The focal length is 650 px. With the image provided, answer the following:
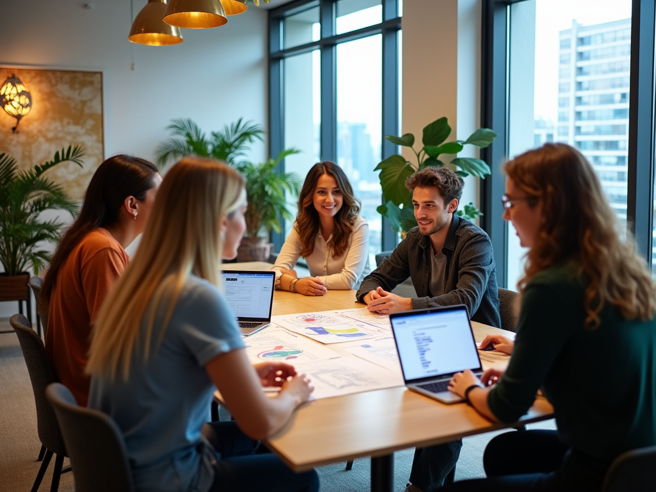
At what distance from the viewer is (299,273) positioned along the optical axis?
304 inches

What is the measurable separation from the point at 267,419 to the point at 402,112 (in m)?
4.20

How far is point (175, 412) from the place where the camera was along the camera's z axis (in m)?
1.45

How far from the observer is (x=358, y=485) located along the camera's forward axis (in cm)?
287

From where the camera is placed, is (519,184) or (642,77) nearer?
(519,184)

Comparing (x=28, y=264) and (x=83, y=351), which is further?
(x=28, y=264)

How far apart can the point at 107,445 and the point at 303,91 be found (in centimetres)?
657

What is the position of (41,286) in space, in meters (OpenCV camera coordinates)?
(-0.96, 0.13, 2.18)

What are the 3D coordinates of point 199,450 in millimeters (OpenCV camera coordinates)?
(-311, 494, 1570)

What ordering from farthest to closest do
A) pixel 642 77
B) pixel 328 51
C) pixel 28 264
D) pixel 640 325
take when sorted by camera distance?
pixel 328 51 → pixel 28 264 → pixel 642 77 → pixel 640 325

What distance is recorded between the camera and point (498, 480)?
5.16 feet

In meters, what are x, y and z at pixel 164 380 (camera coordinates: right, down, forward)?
(-0.36, 0.30, 1.43)

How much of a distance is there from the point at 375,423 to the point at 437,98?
3857mm

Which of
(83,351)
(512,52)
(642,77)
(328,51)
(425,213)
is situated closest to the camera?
(83,351)

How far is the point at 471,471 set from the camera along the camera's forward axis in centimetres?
296

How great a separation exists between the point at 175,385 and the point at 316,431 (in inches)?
13.1

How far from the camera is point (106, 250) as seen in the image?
2.12 m

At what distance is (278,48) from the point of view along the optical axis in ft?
25.3

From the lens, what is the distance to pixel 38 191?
6348 millimetres

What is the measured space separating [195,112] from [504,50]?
3.77 meters

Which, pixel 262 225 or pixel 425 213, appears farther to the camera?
pixel 262 225

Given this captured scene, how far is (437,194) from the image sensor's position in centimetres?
282

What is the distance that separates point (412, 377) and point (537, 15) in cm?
378
